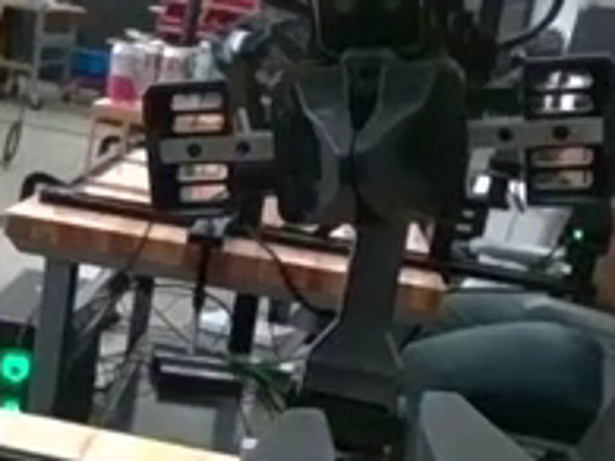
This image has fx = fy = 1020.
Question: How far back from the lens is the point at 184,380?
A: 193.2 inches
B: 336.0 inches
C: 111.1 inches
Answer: C

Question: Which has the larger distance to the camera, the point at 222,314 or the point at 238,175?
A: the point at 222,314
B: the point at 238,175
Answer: A

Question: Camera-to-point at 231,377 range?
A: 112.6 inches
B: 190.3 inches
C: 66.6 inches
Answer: A

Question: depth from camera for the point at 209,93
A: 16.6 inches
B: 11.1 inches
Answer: A

